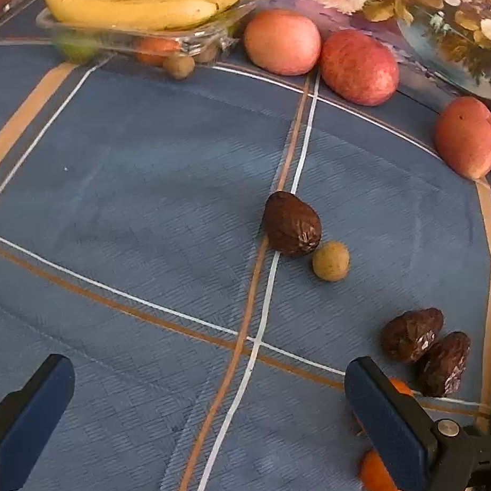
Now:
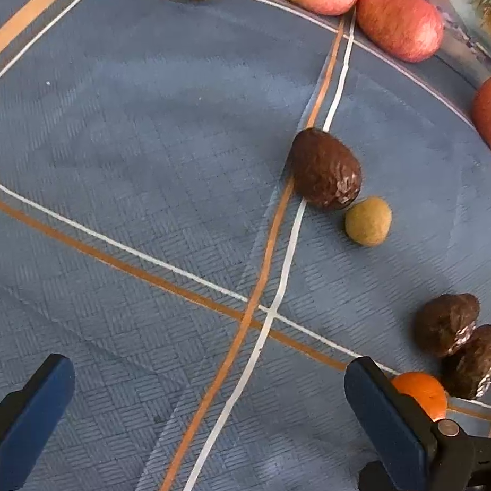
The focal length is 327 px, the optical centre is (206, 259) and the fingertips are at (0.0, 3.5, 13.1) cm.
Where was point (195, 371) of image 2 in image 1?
[201, 390]
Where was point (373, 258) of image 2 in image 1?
[338, 291]
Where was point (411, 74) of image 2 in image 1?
[371, 118]
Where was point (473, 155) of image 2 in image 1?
[433, 182]
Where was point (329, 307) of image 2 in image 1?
[303, 333]
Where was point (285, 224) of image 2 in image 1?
[263, 272]
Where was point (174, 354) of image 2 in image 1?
[185, 379]
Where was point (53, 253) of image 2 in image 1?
[87, 308]
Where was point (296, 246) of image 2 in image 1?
[273, 288]
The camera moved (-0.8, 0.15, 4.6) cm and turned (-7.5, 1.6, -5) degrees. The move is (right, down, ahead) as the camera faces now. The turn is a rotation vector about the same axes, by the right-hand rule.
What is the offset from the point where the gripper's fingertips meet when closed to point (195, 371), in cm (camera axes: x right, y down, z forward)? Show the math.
In image 1: (201, 390)
Lens distortion: too large to triangulate
Estimated depth ≈ 13.1 cm
Right of the camera ≈ -0.5 cm
Down from the camera ≈ 4.7 cm
Offset = (right, down, depth) − fingertips = (-0.5, 4.7, 13.1) − (0.0, 3.5, 13.1) = (-0.5, 1.2, 0.0) cm
Between the fingers? maybe
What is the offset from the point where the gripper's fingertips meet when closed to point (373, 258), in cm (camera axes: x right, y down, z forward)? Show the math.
In image 1: (338, 291)
Lens distortion: too large to triangulate
Estimated depth ≈ 15.3 cm
Right of the camera ≈ 8.6 cm
Down from the camera ≈ -0.1 cm
Offset = (right, down, depth) − fingertips = (8.6, -0.1, 15.3) − (0.0, 3.5, 13.1) = (8.6, -3.6, 2.2) cm
Between the fingers? no
